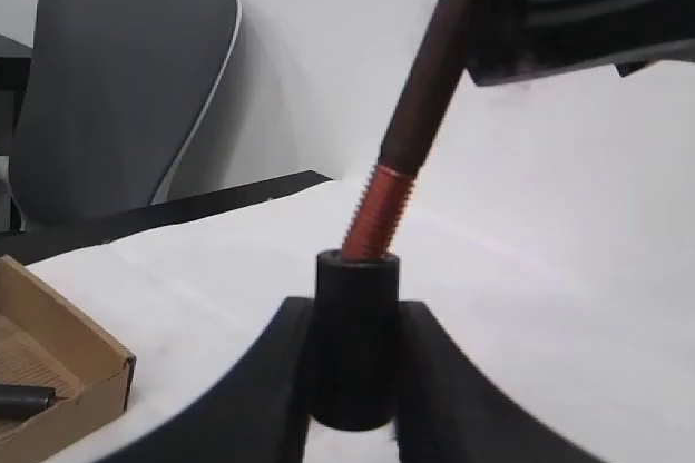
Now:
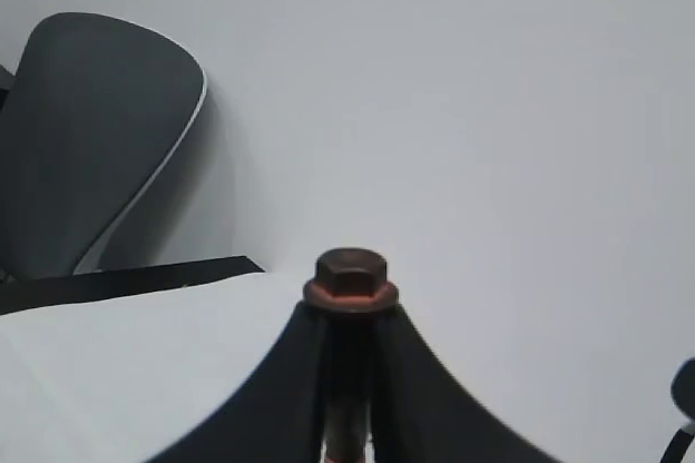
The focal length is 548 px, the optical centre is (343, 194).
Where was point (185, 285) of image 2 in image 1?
[270, 199]
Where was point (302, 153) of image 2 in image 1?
[355, 52]
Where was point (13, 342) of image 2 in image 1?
[132, 260]
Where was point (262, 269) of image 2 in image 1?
[331, 178]
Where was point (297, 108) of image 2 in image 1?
[343, 5]
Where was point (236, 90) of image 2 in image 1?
[272, 2]
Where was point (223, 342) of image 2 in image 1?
[324, 242]
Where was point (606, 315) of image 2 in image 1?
out of view
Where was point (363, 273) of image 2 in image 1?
moved
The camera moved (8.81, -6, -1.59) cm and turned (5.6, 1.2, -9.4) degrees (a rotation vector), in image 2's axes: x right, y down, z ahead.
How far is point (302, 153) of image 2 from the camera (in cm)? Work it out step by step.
In image 1: (355, 52)
Lens distortion: small
With the camera's turn undone = (355, 52) rotated by (-5.6, -1.2, 9.4) degrees = (362, 111)
Disparity in x = 362 - 302 = 60 px
Pixels from centre = 362 - 343 = 19 px
Depth = (focal length × move right - pixels from centre × move ahead) / disparity = (548 × 8.81 - 19 × (-1.59)) / 60 = (4827.88 - (-30.21)) / 60 = 4858.09 / 60 = 81.0 cm
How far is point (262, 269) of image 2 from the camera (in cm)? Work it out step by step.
In image 1: (331, 178)
Lens distortion: small
With the camera's turn undone = (331, 178) rotated by (-5.6, -1.2, 9.4) degrees = (318, 229)
Disparity in x = 318 - 262 = 56 px
Pixels from centre = 318 - 343 = -25 px
Depth = (focal length × move right - pixels from centre × move ahead) / disparity = (548 × 8.81 - (-25) × (-1.59)) / 56 = (4827.88 - 39.75) / 56 = 4788.13 / 56 = 85.5 cm
